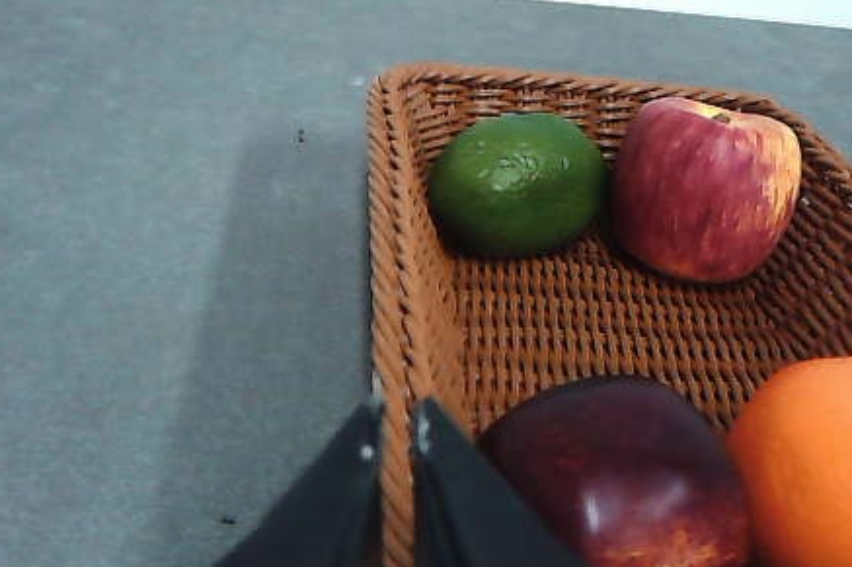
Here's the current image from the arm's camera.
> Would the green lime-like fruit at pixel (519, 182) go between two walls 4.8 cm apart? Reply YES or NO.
NO
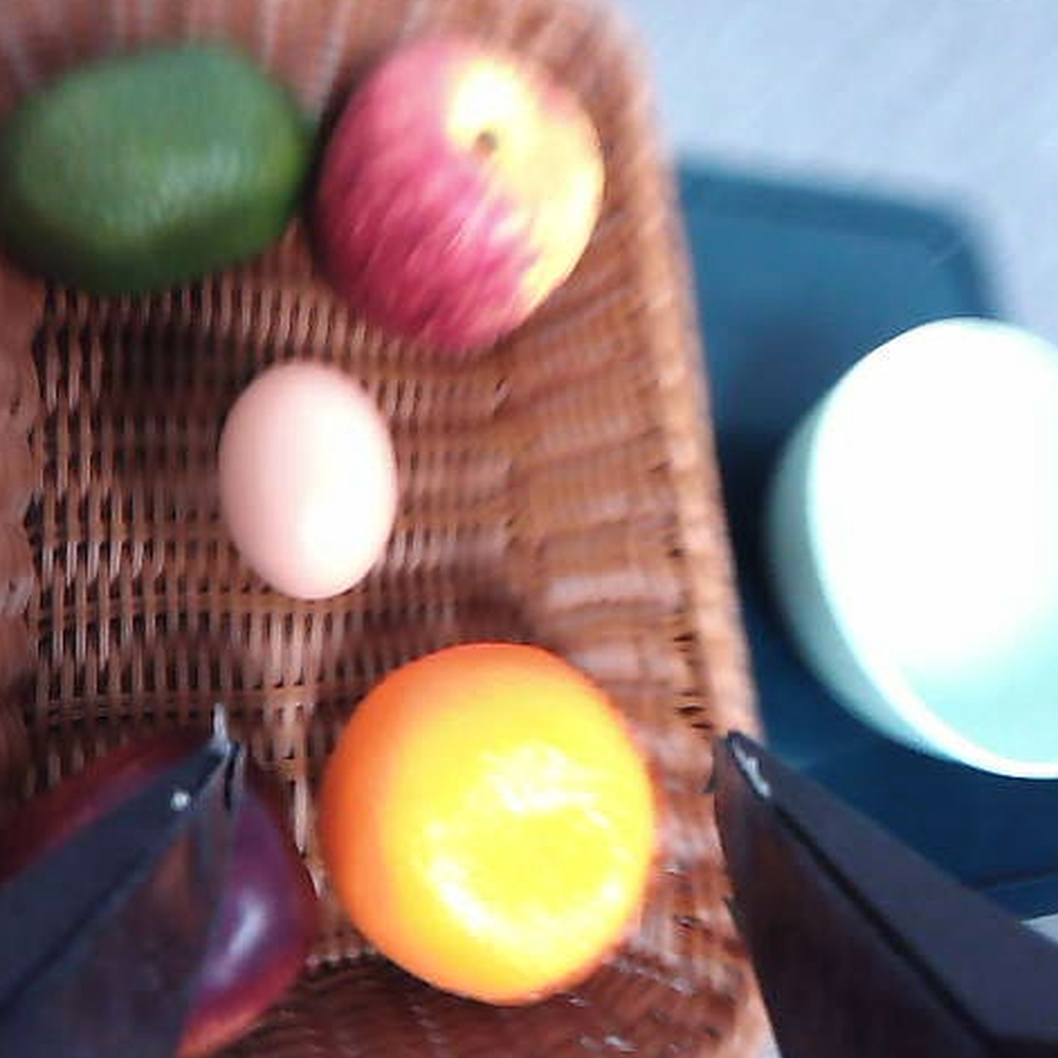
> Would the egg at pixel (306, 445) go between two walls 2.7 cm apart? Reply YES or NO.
NO
